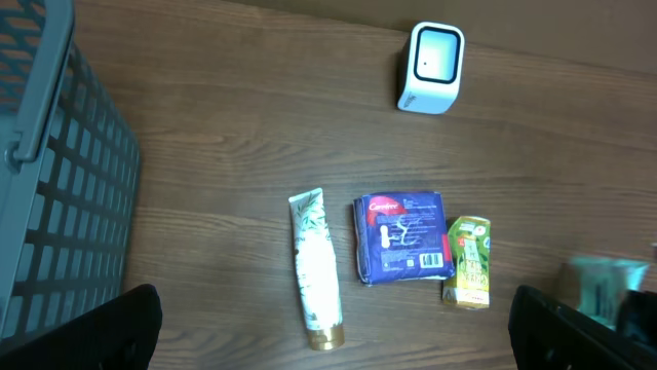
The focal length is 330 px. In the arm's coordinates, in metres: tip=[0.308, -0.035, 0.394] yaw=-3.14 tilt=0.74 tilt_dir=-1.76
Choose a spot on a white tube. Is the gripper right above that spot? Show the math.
White tube: pixel (313, 246)
Where the gripper would land: (281, 283)
Gap right in the image ≈ 0.039 m
Gap up in the image ≈ 0.049 m
Image right, in the arm's axes = (cos(yaw), sin(yaw)) = (cos(-3.14), sin(-3.14)) = (-1.000, -0.002)
Image up, in the arm's axes = (-sin(yaw), cos(yaw)) = (0.002, -1.000)
Move = gap right * image right + gap up * image up = 0.039 * (-1.000, -0.002) + 0.049 * (0.002, -1.000) = (-0.039, -0.049) m
New position = tip + move = (0.308, -0.035) + (-0.039, -0.049) = (0.269, -0.084) m
Distance to move = sqrt((-0.039)^2 + (-0.049)^2) = 0.063 m
Lined up (within 0.02 m)? 0.063 >= 0.02, so no
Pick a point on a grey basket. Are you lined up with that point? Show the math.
Grey basket: pixel (69, 165)
Where the gripper would land: (281, 283)
Gap right in the image ≈ -0.187 m
Gap up in the image ≈ 0.093 m
Image right, in the arm's axes = (cos(yaw), sin(yaw)) = (cos(-3.14), sin(-3.14)) = (-1.000, -0.002)
Image up, in the arm's axes = (-sin(yaw), cos(yaw)) = (0.002, -1.000)
Move = gap right * image right + gap up * image up = -0.187 * (-1.000, -0.002) + 0.093 * (0.002, -1.000) = (0.187, -0.093) m
New position = tip + move = (0.308, -0.035) + (0.187, -0.093) = (0.495, -0.128) m
Distance to move = sqrt(0.187^2 + (-0.093)^2) = 0.209 m
Lined up (within 0.02 m)? 0.209 >= 0.02, so no
